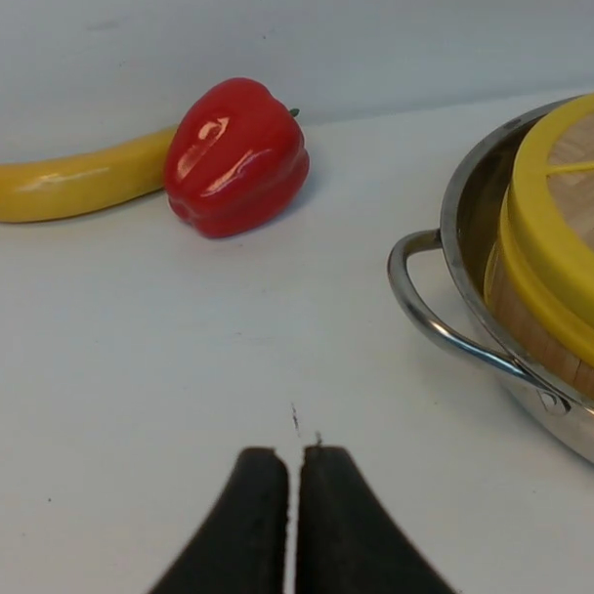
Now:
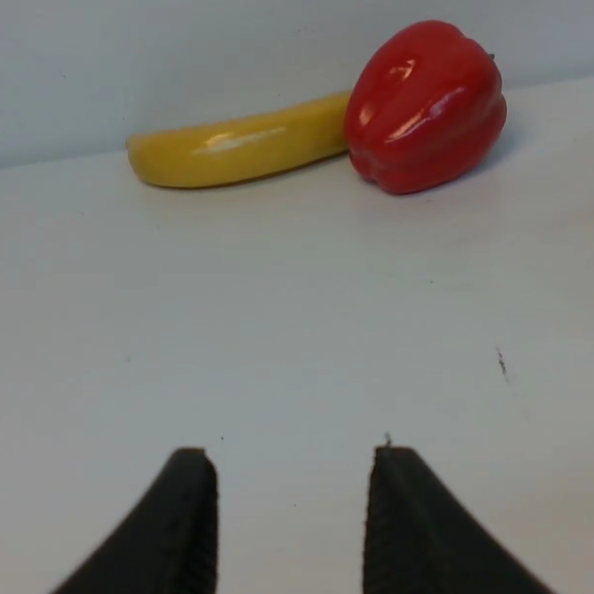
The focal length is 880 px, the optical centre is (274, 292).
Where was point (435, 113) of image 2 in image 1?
[245, 172]
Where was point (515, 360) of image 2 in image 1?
[304, 417]
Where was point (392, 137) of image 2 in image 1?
[206, 191]
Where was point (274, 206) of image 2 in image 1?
[97, 246]
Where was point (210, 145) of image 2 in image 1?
[34, 184]
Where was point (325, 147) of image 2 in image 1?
[147, 184]
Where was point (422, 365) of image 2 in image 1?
[225, 422]
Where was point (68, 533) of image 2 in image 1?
out of view
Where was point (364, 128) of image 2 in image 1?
[182, 180]
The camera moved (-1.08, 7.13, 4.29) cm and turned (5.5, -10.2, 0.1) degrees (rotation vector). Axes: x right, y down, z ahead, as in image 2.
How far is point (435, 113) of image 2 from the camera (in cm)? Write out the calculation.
Match in image 1: (245, 172)
Lens distortion: small
Without the rotation = (245, 172) rotated by (-5.5, 10.2, -0.1) degrees = (402, 257)
Parallax in y = 257 - 113 = 144 px
Pixels from centre = 257 - 292 = -35 px
Depth = (focal length * move down - pixels from centre * move ahead) / parallax = (880 * 7.13 - (-35) * 4.29) / 144 = (6274.4 - (-150.15)) / 144 = 6424.55 / 144 = 44.6 cm
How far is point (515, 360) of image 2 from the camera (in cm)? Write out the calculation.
Match in image 1: (304, 417)
Lens distortion: small
Without the rotation = (304, 417) rotated by (-5.5, 10.2, -0.1) degrees = (466, 509)
Parallax in y = 509 - 360 = 149 px
Pixels from centre = 509 - 292 = 217 px
Depth = (focal length * move down - pixels from centre * move ahead) / parallax = (880 * 7.13 - 217 * 4.29) / 149 = (6274.4 - 930.93) / 149 = 5343.47 / 149 = 35.9 cm
